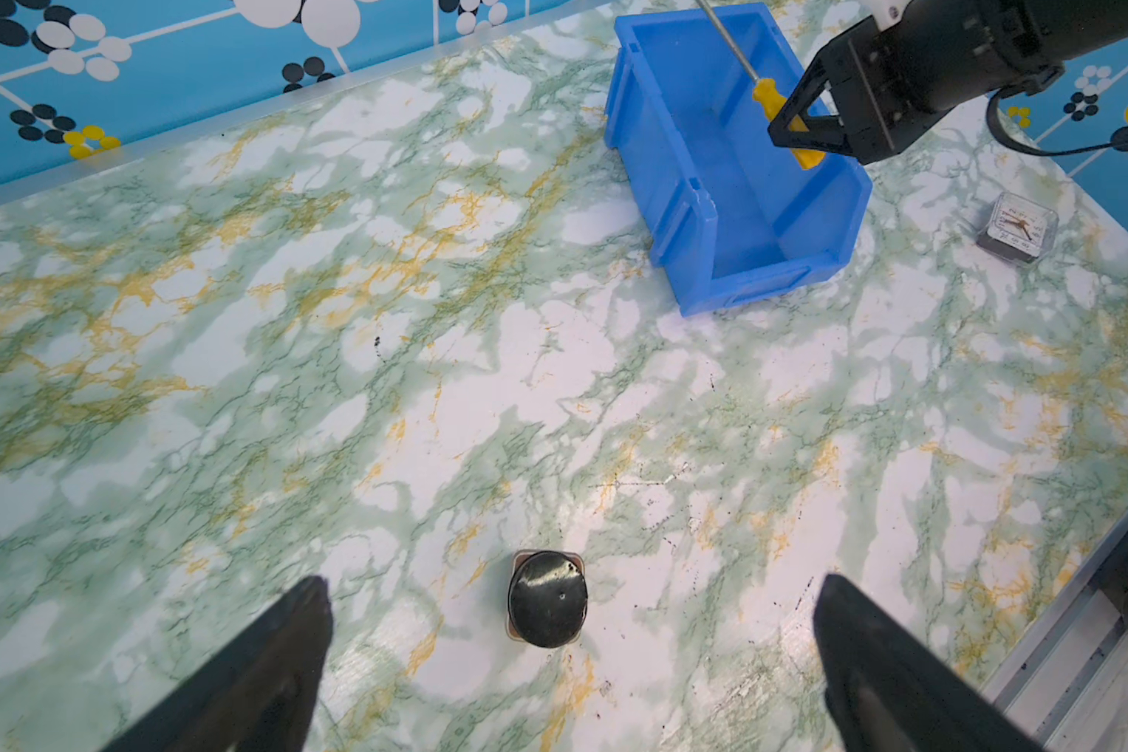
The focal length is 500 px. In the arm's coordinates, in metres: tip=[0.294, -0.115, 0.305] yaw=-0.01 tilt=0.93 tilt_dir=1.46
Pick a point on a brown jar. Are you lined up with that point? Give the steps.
Brown jar: pixel (547, 600)
Spot straight below the gripper: (508, 593)
Offset right in the image ≈ 0.020 m
Offset up in the image ≈ -0.004 m
Image right, in the arm's axes = (cos(yaw), sin(yaw)) = (cos(-0.01), sin(-0.01)) = (1.000, -0.010)
Image up, in the arm's axes = (-sin(yaw), cos(yaw)) = (0.010, 1.000)
Move = offset right · image right + offset up · image up = 0.020 · (1.000, -0.010) + (-0.004) · (0.010, 1.000) = (0.020, -0.004) m
Goal = tip + move = (0.294, -0.115) + (0.020, -0.004) = (0.314, -0.119) m
Distance to move = √(0.020² + (-0.004)²) = 0.02040 m
Lined up (within 0.02 m)? 0.02040 ≥ 0.02, so no
